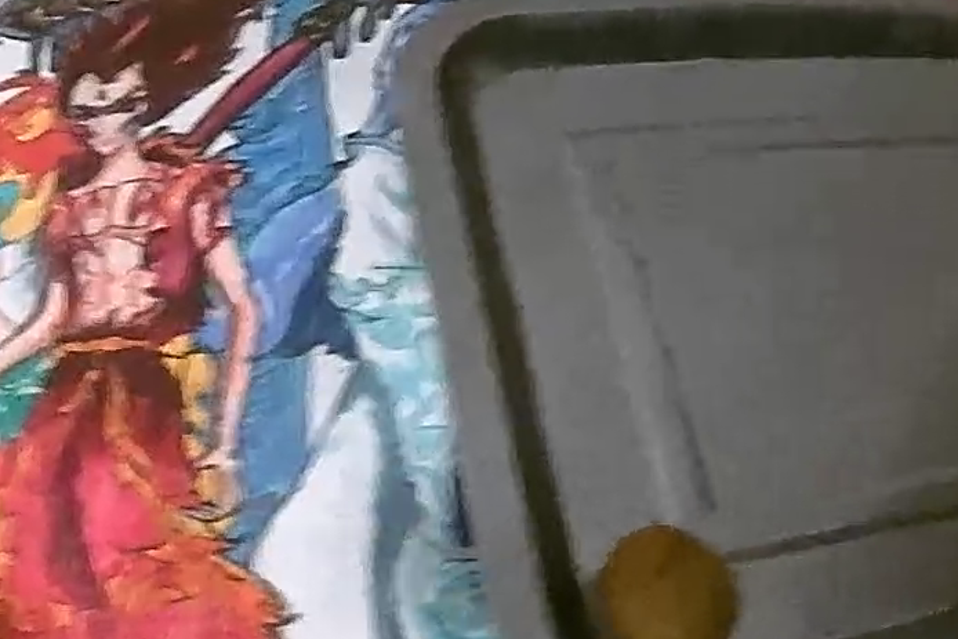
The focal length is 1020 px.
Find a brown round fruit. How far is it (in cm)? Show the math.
Pixel: (664, 596)
Edge pixels: (597, 606), (735, 588)
Span in the image = √((735 - 597)² + (606 - 588)²) = 139 px
Physical span ≈ 2.8 cm
Distance = focal length × physical span / span in the image = 1020 × 2.8 / 139 = 20.5 cm
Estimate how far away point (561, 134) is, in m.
0.26
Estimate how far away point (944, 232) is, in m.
0.27
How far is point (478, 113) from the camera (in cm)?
26.0
